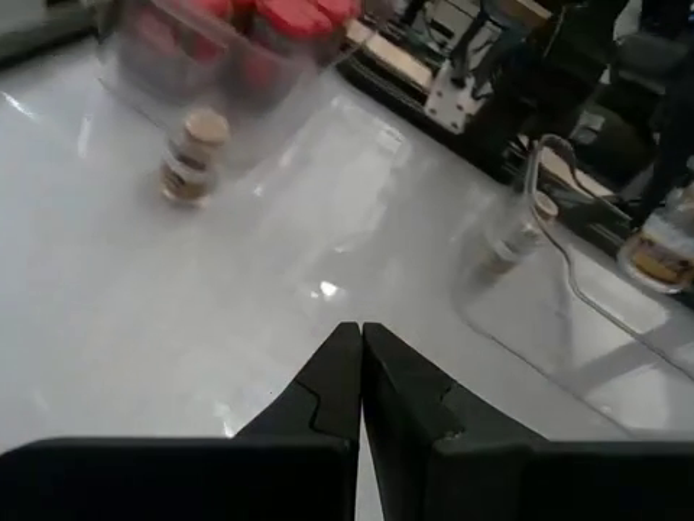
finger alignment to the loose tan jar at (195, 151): left: 9.2 cm and up: 2.1 cm
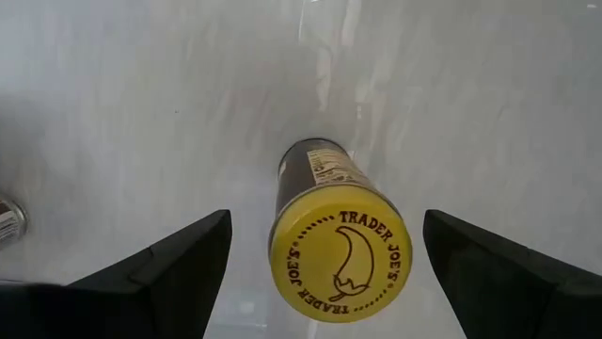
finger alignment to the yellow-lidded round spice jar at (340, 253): right: 0.2 cm and down: 0.4 cm
